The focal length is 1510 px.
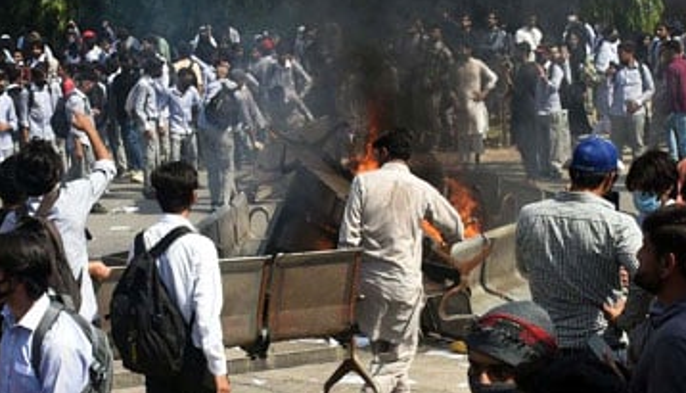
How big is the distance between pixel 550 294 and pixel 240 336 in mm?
2881

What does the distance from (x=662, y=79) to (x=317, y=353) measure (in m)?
9.31

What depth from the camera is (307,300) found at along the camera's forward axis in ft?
27.8

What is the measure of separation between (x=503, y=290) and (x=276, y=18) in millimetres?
15419

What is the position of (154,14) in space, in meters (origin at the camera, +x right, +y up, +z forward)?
(-4.43, 4.29, 36.08)

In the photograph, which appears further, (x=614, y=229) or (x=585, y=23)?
(x=585, y=23)

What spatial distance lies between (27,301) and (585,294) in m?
2.17

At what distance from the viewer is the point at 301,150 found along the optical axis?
11.9 meters

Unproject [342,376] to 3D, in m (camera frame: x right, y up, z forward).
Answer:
(0.00, -1.03, 8.63)

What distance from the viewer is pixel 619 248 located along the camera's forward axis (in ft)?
19.4

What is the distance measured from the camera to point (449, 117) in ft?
60.7

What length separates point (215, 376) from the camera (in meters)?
6.49

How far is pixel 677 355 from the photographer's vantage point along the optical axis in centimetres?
411

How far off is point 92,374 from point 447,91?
13.1 m

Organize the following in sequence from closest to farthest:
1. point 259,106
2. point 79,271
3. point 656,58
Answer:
point 79,271 → point 259,106 → point 656,58

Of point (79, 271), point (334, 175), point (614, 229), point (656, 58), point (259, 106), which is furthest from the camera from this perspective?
point (656, 58)

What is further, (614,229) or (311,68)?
(311,68)

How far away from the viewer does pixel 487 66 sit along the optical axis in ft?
67.5

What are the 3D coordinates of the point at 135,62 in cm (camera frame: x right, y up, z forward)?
(-272, 176, 2014)

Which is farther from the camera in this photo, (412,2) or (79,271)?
(412,2)

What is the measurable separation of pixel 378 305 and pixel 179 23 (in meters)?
27.3

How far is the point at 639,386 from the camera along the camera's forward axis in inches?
167

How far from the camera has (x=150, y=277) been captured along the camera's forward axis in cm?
650
